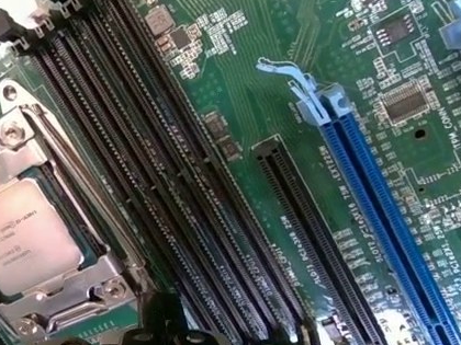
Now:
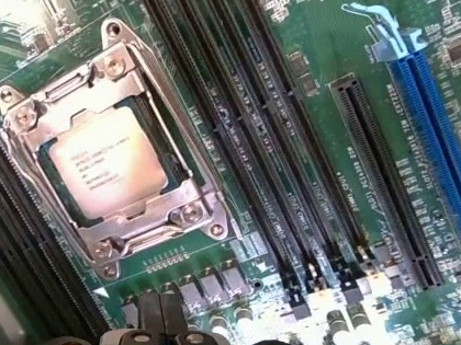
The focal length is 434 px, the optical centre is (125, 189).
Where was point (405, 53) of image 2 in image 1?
[326, 119]
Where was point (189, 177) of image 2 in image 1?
[106, 252]
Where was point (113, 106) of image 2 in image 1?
[17, 177]
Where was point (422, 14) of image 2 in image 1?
[351, 67]
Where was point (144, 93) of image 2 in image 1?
[48, 162]
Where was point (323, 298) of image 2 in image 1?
out of view
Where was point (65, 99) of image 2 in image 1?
out of view
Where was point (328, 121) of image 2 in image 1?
[256, 187]
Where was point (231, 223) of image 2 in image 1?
hidden
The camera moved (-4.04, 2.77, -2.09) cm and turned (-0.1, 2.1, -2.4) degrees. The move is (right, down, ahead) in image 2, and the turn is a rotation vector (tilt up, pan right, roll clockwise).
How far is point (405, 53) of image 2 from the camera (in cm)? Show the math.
Match in image 1: (326, 119)
Lens distortion: small
Without the rotation = (326, 119) rotated by (0.1, -2.1, 2.4) degrees = (310, 127)
Shift in x = 310 - 405 = -95 px
Pixels from centre = 310 - 125 = 185 px
Depth = (focal length * move right - pixels from centre * move ahead) / shift = (434 * (-4.04) - 185 * (-2.09)) / (-95) = (-1753.36 - (-386.65)) / (-95) = -1366.71 / (-95) = 14.4 cm
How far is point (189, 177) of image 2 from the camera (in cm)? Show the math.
Match in image 1: (106, 252)
Lens distortion: small
Without the rotation = (106, 252) rotated by (0.1, -2.1, 2.4) degrees = (87, 250)
Shift in x = 87 - 189 = -102 px
Pixels from centre = 87 - 125 = -38 px
Depth = (focal length * move right - pixels from centre * move ahead) / shift = (434 * (-4.04) - (-38) * (-2.09)) / (-102) = (-1753.36 - 79.42) / (-102) = -1832.78 / (-102) = 18.0 cm
